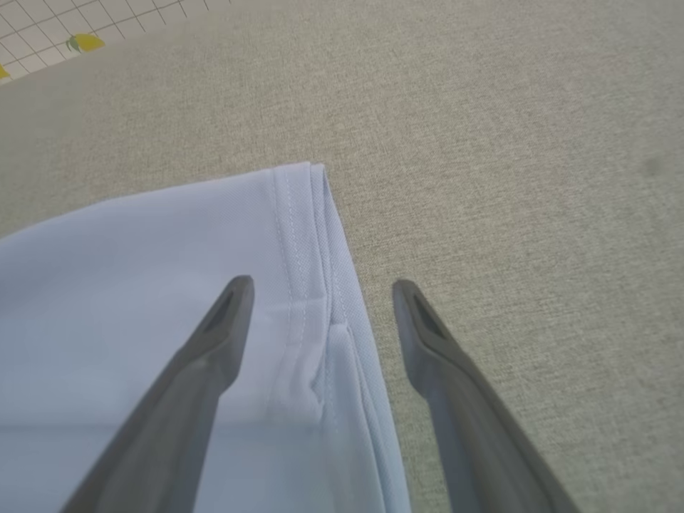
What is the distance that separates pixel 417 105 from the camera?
0.647 ft

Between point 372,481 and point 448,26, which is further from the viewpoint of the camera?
point 448,26

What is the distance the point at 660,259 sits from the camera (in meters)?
0.148

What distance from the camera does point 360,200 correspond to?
0.566 ft

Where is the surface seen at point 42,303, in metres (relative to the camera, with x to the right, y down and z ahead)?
(-0.146, 0.023, 0.158)

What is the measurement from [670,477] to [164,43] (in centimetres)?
38.8

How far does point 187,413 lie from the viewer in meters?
0.065

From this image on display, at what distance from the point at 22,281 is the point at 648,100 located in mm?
327

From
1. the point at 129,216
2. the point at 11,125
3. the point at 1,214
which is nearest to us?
the point at 129,216

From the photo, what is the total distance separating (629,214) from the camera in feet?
0.518

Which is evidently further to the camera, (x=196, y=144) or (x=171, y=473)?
(x=196, y=144)

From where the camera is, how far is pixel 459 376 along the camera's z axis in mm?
77

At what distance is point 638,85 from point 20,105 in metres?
0.433

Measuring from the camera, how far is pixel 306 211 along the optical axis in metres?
0.158

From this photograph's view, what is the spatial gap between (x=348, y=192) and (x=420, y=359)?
0.350 ft

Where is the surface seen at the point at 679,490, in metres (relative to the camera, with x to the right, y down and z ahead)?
(0.111, 0.077, 0.119)

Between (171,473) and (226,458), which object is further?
(226,458)

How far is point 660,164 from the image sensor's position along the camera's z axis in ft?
0.551

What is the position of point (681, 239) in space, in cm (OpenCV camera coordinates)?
(13.9, -0.7, 15.1)

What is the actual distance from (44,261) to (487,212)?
0.211 metres

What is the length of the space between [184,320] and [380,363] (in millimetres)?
86

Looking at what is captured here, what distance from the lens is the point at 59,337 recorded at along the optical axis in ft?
0.501

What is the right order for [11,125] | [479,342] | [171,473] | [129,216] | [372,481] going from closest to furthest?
[171,473]
[372,481]
[479,342]
[129,216]
[11,125]
